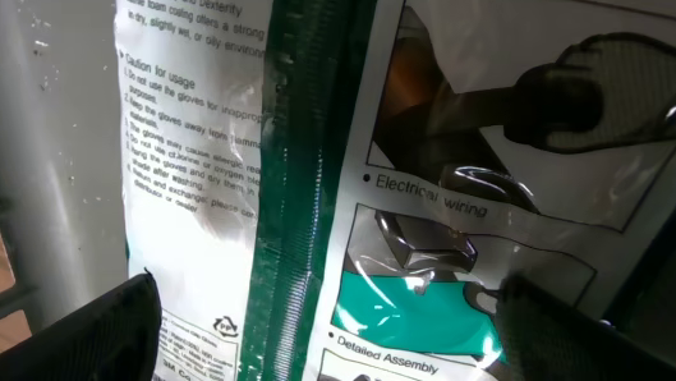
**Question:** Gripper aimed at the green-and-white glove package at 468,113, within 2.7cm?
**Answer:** No.

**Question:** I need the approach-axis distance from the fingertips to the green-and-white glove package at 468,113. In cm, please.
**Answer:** It's 1.0cm.

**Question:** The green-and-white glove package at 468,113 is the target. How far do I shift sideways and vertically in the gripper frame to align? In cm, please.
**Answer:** Shift 2.9cm right and 4.1cm up.

